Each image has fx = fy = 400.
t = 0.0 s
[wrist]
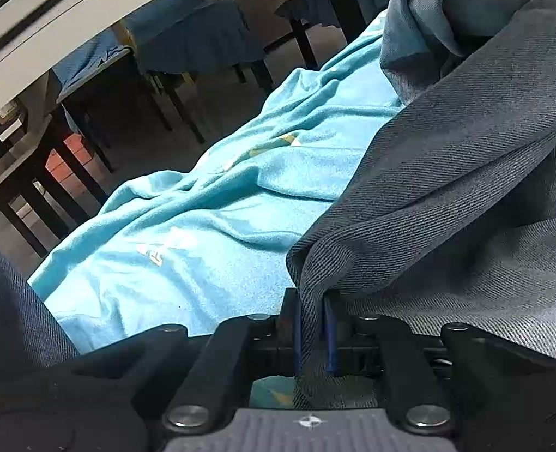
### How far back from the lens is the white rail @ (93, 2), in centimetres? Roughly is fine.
58

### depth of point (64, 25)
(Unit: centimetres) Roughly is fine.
57

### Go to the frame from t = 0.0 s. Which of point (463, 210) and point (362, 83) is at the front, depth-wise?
point (463, 210)

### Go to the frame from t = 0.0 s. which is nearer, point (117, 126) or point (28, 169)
point (28, 169)

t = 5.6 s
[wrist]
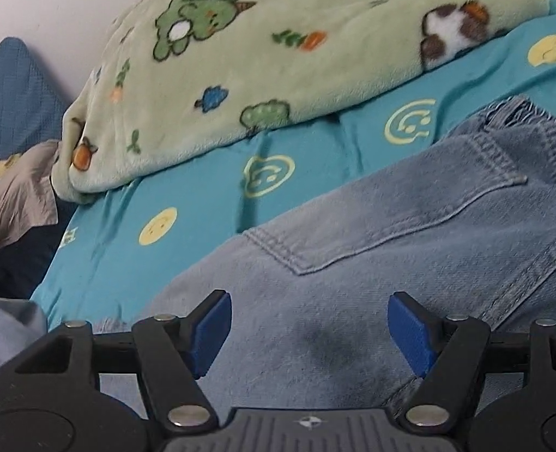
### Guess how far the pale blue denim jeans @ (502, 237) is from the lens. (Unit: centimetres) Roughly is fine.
16

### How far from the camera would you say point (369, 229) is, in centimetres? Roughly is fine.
21

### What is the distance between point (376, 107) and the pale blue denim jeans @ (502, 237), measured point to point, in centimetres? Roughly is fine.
34

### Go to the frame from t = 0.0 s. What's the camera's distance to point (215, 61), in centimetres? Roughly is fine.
130

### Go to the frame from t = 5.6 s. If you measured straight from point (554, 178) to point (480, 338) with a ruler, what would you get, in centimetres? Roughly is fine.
16

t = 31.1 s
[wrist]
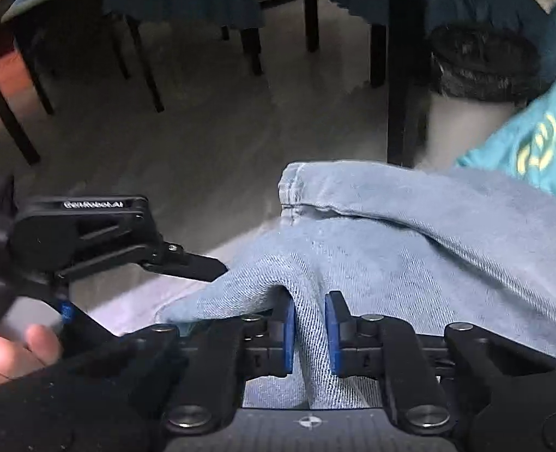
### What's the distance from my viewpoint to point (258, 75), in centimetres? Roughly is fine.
116

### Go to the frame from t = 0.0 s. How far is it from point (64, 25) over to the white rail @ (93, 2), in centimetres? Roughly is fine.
6

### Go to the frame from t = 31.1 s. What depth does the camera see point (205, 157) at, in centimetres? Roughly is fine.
94

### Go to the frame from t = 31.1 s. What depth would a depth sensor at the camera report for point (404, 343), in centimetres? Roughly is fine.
8

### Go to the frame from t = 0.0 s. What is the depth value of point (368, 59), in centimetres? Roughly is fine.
44

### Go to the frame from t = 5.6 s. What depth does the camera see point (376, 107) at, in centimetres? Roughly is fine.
46

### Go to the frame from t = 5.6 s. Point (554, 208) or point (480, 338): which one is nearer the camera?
point (480, 338)

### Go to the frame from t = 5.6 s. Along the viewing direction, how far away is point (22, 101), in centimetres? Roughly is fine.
109

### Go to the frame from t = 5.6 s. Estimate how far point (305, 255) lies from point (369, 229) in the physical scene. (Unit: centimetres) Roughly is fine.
4

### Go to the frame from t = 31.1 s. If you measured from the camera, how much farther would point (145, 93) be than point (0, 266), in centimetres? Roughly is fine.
103

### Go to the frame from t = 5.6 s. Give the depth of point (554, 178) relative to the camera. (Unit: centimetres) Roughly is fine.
19

